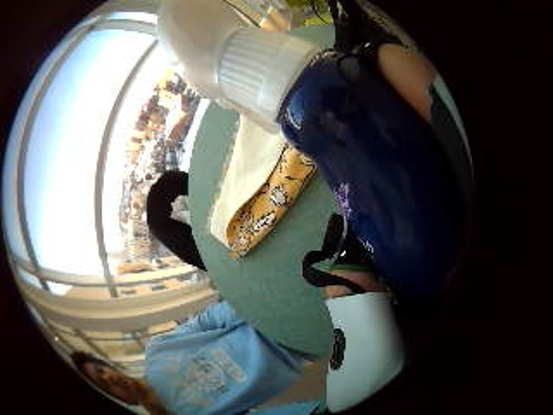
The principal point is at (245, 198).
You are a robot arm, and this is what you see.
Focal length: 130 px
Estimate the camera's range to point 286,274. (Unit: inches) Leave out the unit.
8.6
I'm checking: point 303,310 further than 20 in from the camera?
no
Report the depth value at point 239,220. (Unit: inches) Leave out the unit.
11.1
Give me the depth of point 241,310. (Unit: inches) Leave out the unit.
10.9
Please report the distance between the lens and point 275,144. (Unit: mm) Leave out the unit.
226
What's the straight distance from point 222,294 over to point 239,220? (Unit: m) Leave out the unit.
0.243
